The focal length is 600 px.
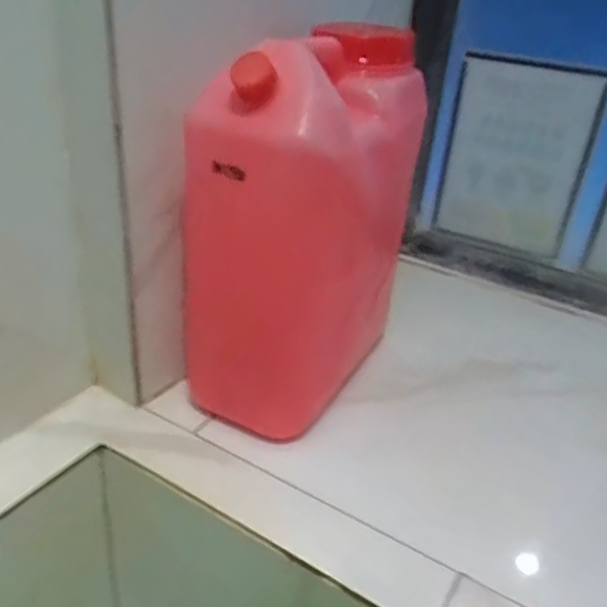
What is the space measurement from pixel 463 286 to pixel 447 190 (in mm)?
201

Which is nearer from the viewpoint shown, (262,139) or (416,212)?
(262,139)

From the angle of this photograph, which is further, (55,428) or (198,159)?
(55,428)

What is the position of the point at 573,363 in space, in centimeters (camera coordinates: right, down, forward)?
(52.7, 11.8, 116.7)

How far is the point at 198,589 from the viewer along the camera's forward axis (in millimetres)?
704

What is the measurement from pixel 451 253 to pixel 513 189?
0.18 metres

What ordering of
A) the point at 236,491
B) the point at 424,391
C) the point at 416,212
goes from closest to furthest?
the point at 236,491 → the point at 424,391 → the point at 416,212

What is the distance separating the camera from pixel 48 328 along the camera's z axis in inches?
27.16

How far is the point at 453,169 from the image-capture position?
1.05 m

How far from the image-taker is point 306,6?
1.16m

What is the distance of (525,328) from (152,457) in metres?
0.79

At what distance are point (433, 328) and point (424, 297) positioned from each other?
0.303ft

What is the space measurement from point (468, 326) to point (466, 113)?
47.1 cm

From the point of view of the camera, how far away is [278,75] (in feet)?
1.71

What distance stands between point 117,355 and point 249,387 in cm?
16.2

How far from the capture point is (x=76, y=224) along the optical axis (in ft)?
2.15

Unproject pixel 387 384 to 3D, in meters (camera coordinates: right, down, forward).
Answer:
(0.115, 0.112, 0.823)

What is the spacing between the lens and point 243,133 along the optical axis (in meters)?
0.53

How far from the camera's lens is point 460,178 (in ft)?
3.50

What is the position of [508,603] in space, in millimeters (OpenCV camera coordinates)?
(191, 279, 557)

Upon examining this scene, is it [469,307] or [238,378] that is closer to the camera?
[238,378]

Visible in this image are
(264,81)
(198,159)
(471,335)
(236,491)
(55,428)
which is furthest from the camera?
(471,335)

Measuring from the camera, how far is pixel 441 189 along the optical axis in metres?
1.08
